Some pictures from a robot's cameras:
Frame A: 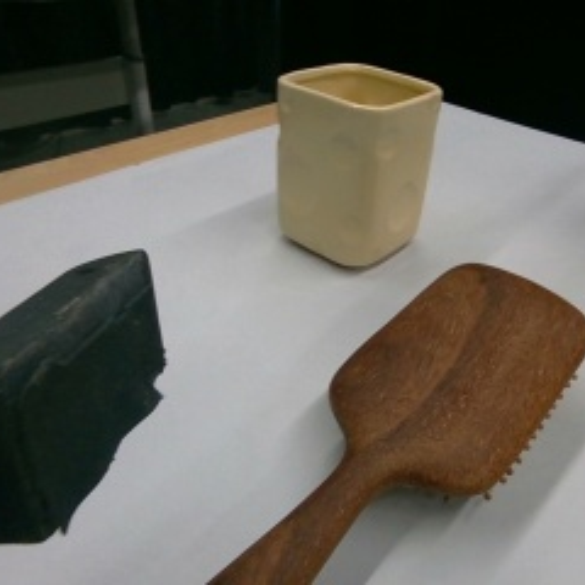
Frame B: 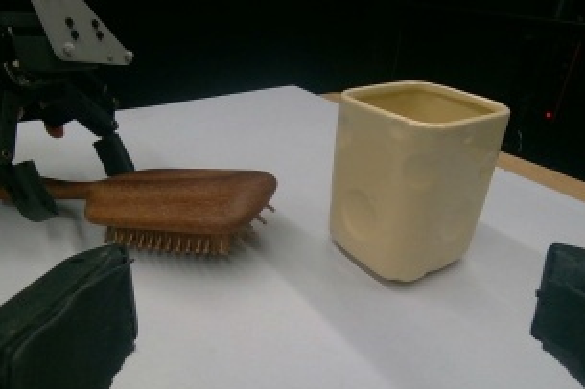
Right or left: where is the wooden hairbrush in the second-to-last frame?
Right.
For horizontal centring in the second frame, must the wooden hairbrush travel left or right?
Right.
